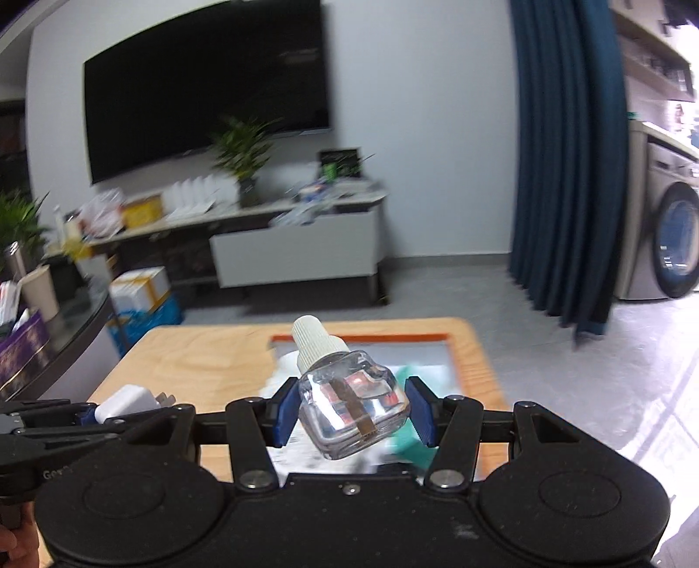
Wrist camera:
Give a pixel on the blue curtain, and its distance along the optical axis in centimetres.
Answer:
x=564, y=175, 96.0 centimetres
